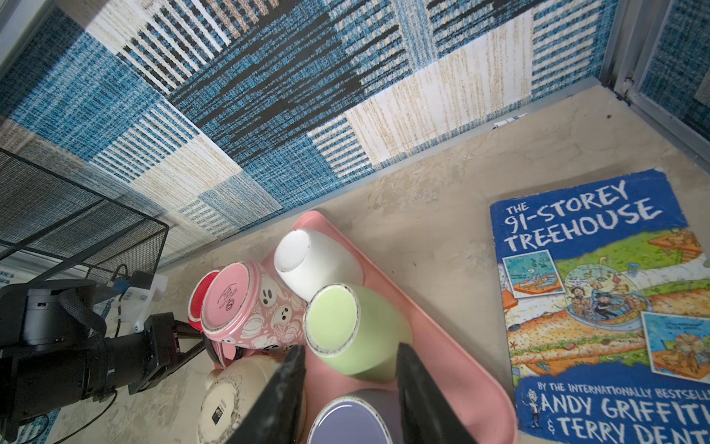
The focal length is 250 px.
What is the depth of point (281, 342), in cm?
29.8
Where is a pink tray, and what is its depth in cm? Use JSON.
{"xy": [477, 396], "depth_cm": 22.1}
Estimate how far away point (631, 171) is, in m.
0.255
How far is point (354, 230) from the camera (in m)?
0.393
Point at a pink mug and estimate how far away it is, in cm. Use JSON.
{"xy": [252, 313], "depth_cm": 26.4}
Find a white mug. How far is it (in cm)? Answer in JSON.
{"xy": [314, 262], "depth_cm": 26.0}
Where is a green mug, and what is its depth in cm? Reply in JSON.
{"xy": [356, 327], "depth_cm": 19.6}
